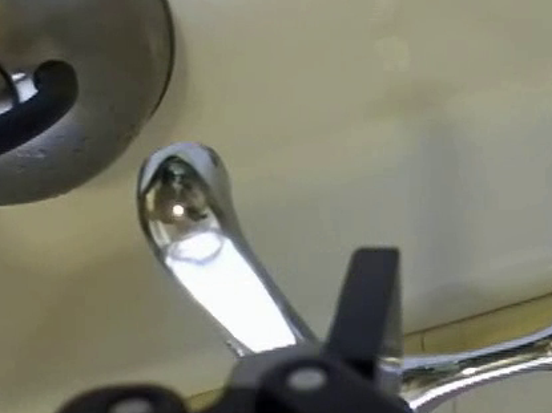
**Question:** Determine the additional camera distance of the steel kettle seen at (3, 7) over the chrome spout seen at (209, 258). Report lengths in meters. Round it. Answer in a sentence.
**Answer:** Relative to the chrome spout seen at (209, 258), the steel kettle seen at (3, 7) is further back by 0.28 m.

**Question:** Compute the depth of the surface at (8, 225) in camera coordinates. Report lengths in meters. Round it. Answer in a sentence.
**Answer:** The scene depth at the surface at (8, 225) is 0.76 m.

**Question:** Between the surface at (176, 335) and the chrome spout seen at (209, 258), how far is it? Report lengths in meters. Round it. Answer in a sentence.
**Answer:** distance from the chrome spout seen at (209, 258) to the surface at (176, 335) is roughly 0.37 m

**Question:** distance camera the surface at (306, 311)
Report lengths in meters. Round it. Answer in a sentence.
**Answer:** The surface at (306, 311) has a depth from the camera of 0.62 m.

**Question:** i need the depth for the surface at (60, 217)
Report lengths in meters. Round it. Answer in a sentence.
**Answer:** Judging by eye, the surface at (60, 217) is 0.76 m from the camera.

